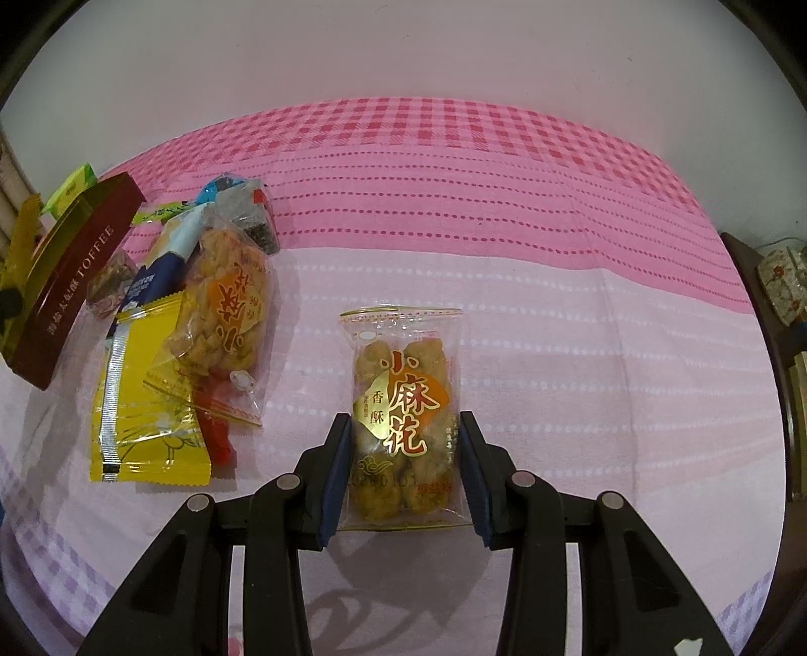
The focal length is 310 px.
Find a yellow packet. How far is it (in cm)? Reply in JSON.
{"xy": [152, 445], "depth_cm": 8.9}
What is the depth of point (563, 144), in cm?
24.3
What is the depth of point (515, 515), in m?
0.07
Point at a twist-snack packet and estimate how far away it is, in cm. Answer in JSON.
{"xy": [404, 477], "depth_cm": 9.7}
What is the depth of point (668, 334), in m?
0.14
